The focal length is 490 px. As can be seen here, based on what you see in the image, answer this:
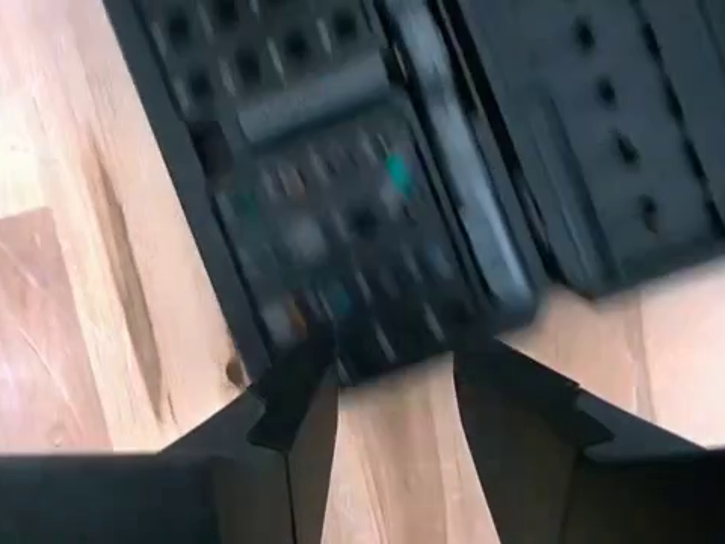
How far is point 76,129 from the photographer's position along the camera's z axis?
0.521ft

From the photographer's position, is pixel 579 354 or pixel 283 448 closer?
pixel 283 448

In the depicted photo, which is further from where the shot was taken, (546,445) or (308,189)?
(308,189)

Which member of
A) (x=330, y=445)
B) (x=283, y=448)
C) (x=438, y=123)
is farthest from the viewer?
(x=438, y=123)

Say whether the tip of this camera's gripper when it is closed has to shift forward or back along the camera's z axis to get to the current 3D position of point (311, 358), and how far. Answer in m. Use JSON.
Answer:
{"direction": "back", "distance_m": 0.023}

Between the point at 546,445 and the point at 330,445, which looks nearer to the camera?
the point at 546,445

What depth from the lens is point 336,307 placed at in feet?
0.465

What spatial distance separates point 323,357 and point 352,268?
56 millimetres

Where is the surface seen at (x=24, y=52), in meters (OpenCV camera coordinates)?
(-0.112, -0.073, 0.159)

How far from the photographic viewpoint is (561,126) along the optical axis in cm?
13.6

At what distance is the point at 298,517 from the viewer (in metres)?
0.067

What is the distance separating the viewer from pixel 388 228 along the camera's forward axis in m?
0.139

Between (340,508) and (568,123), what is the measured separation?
5.33 inches

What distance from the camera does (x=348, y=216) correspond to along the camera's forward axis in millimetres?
139

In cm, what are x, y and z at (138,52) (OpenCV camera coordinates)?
(-6.7, -6.5, 14.4)

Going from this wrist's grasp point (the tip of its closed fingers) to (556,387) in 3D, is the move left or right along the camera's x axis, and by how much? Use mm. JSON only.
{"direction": "right", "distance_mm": 21}

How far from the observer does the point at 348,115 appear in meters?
0.137

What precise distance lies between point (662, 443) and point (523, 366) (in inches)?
1.02

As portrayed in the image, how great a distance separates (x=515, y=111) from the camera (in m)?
0.136

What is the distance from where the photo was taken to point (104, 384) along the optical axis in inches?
6.33

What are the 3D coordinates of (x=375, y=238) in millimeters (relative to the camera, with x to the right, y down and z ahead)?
(4, -10, 139)

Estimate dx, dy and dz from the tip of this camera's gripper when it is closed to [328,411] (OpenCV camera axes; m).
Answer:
(-0.015, 0.007, -0.019)

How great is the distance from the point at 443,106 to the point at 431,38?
19 mm

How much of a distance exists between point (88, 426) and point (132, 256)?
2.35 inches

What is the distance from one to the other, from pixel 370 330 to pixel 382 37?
3.22 inches

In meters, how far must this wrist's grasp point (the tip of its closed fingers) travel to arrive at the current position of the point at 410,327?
0.033

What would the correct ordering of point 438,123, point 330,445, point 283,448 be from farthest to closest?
point 438,123, point 330,445, point 283,448
